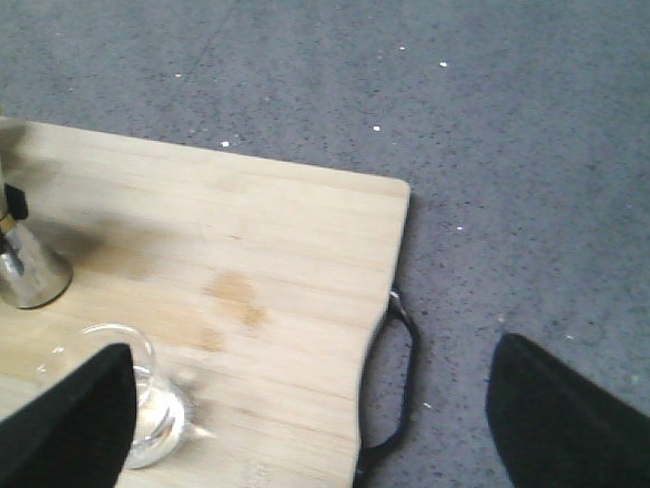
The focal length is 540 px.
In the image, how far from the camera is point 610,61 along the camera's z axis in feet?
1.516

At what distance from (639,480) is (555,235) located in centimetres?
31.0

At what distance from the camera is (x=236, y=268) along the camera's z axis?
330 mm

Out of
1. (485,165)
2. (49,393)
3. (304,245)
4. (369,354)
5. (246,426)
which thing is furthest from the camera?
(485,165)

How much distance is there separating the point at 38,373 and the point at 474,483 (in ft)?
0.761

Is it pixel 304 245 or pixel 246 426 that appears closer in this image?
pixel 246 426

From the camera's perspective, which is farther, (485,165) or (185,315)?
(485,165)

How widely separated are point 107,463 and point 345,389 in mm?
192

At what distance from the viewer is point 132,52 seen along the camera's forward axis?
501 millimetres

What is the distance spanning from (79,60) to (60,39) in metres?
0.045

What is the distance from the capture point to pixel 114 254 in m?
0.341

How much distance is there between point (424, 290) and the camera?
0.337 m

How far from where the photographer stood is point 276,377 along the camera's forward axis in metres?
0.287

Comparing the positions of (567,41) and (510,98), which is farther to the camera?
(567,41)

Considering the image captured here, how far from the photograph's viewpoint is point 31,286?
1.018ft

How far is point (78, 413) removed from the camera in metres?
0.088

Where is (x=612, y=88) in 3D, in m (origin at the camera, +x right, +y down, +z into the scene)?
(0.232, -0.126, 0.441)

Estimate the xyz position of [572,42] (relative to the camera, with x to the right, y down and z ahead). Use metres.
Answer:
(0.218, -0.177, 0.481)

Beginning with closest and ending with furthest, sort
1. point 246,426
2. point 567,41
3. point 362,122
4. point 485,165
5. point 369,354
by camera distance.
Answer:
point 246,426 → point 369,354 → point 485,165 → point 362,122 → point 567,41

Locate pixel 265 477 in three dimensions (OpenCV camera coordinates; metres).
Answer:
(-0.028, 0.109, 0.257)

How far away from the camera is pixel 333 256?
332 millimetres

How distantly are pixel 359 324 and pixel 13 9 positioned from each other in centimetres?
51.4

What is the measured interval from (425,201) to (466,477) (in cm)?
17.9
